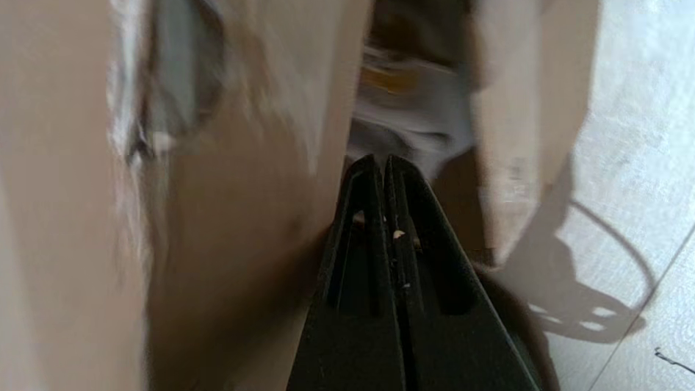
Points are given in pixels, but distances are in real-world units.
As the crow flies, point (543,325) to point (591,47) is thirty-four centimetres.
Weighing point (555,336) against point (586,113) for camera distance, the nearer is point (586,113).
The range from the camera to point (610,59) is twenty-five centimetres.
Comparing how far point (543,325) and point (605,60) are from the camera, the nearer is point (605,60).
